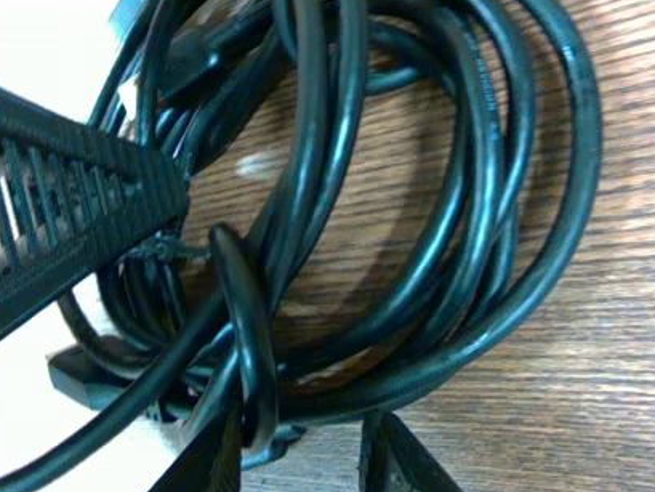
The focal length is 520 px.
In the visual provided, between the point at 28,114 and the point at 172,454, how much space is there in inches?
3.87

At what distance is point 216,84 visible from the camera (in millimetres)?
144

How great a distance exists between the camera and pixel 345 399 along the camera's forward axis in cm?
10.7

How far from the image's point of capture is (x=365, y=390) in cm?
10.5

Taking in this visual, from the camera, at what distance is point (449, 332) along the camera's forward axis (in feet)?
0.348

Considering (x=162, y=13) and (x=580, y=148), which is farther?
(x=162, y=13)

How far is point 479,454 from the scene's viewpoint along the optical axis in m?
0.110

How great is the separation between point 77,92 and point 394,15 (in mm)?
136

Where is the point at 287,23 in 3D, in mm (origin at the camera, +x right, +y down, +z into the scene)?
(-9, -49, 113)

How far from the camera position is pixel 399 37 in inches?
4.65

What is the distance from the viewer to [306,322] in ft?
0.438

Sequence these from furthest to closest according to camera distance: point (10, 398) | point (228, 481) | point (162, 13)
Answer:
point (10, 398) > point (162, 13) > point (228, 481)

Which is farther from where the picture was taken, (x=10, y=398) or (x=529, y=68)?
(x=10, y=398)

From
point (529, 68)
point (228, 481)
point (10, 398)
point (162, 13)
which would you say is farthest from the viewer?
point (10, 398)

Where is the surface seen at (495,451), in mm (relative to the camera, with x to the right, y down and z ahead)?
(35, 42, 108)

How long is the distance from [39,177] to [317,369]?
0.247 feet

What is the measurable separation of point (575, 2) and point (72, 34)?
7.15 inches

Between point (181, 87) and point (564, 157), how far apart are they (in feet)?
0.326

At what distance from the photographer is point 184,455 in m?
0.072

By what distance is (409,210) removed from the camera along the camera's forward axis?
0.125m

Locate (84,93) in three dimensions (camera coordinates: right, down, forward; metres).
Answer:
(-0.093, -0.058, 0.193)

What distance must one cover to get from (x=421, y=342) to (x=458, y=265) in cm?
1.8

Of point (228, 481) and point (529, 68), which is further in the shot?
point (529, 68)
